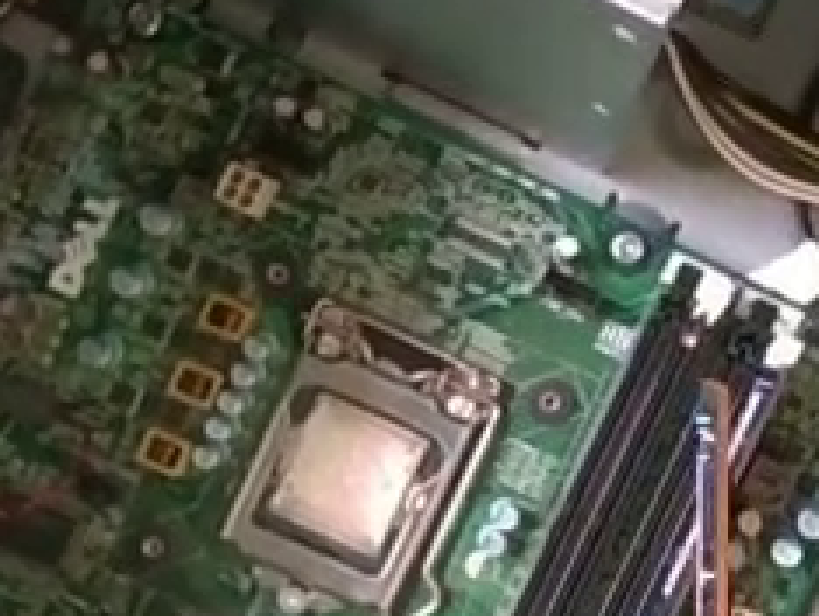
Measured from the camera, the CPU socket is 34.3 centimeters away.
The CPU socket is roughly 4.9 centimeters across.
